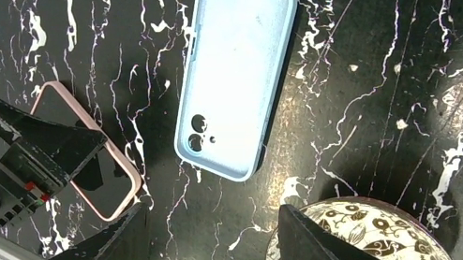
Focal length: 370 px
Which one's nearer to the gripper jaws — the light blue case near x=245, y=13 or the phone near x=109, y=181?
the light blue case
